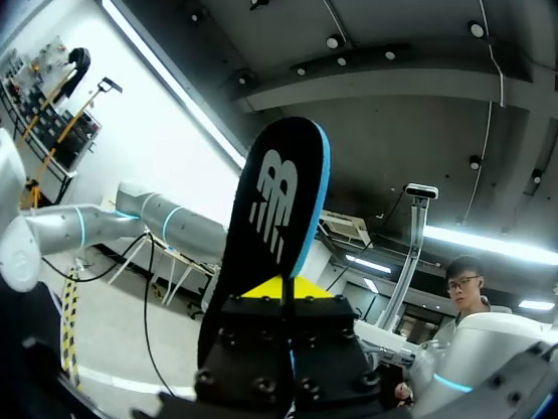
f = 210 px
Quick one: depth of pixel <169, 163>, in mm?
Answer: About 2759 mm.
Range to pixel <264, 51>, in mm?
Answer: About 2126 mm.
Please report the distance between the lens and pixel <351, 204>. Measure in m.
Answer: About 4.250 m.
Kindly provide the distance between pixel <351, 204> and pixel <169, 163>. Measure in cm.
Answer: About 350.1 cm.
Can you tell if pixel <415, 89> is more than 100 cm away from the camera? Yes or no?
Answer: Yes.
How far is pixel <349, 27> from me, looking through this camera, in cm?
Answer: About 133.3 cm.
